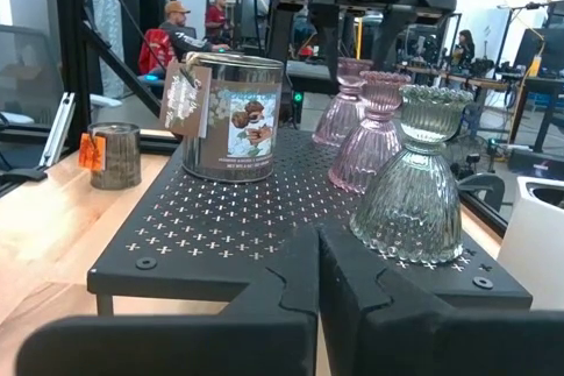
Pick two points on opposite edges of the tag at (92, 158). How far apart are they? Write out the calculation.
True size: about 4.9 cm
Endpoints: (92, 137), (92, 170)
Apparent size = 170 - 137 = 33 px
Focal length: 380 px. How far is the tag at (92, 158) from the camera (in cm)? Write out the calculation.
Depth = focal length * true size / apparent size = 380 * 4.9 / 33 = 56.4 cm
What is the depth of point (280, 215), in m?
0.251
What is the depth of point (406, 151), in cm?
22.0
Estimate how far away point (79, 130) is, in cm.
72.7
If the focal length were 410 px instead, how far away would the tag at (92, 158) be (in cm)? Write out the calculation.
Depth = focal length * true size / apparent size = 410 * 4.9 / 33 = 60.9 cm
